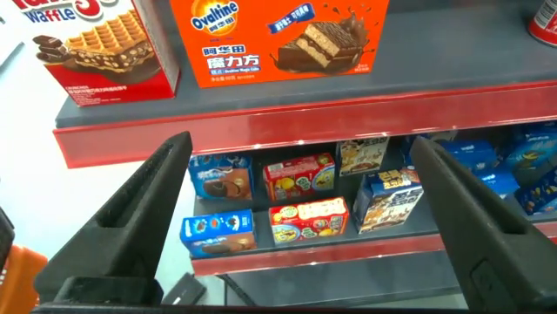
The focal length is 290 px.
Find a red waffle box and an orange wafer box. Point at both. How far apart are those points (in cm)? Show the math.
Red waffle box: at (99, 44), depth: about 24.8 cm
Orange wafer box: at (278, 39), depth: about 26.8 cm
Gap across the image: about 15.8 cm
Depth gap = 26.8 - 24.8 = 2.0 cm
Total distance = sqrt(gap across the image^2 + depth gap^2) = sqrt(15.8^2 + 2.0^2) = 15.9 cm
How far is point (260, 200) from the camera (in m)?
0.71
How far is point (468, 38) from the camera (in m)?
0.35
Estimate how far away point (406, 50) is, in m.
0.34
